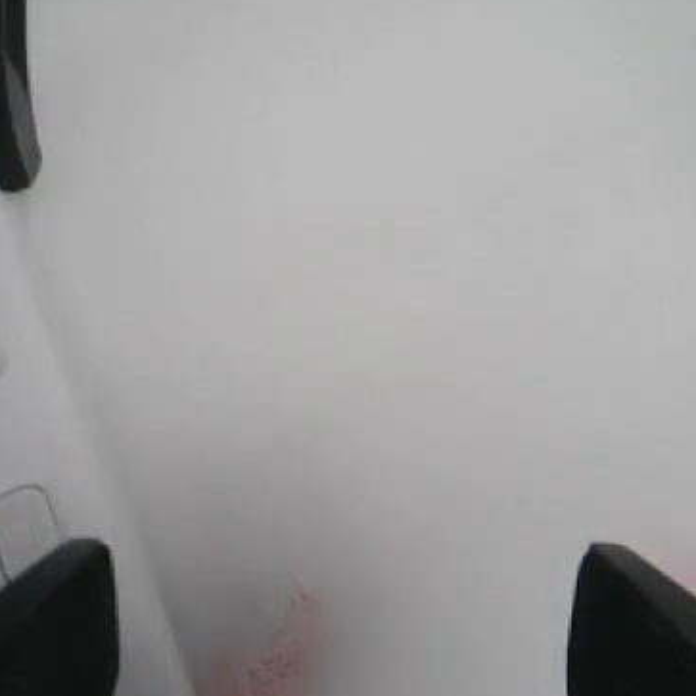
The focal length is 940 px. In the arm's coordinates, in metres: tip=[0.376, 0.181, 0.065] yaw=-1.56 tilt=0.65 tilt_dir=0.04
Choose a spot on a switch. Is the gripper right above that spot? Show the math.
Switch: pixel (23, 530)
Spot straight below the gripper: (338, 668)
Offset right in the picture ≈ -0.059 m
Offset up in the picture ≈ 0.024 m
Picture right, in the arm's axes = (cos(yaw), sin(yaw)) = (cos(-1.56), sin(-1.56)) = (0.011, -1.000)
Picture up, in the arm's axes = (-sin(yaw), cos(yaw)) = (1.000, 0.011)
Move = offset right · picture right + offset up · picture up = -0.059 · (0.011, -1.000) + 0.024 · (1.000, 0.011) = (0.023, 0.059) m
Target = tip + move = (0.376, 0.181) + (0.023, 0.059) = (0.399, 0.240) m
Length of the move = √(0.023² + 0.059²) = 0.063 m
Lined up (within 0.02 m)? 0.063 ≥ 0.02, so no
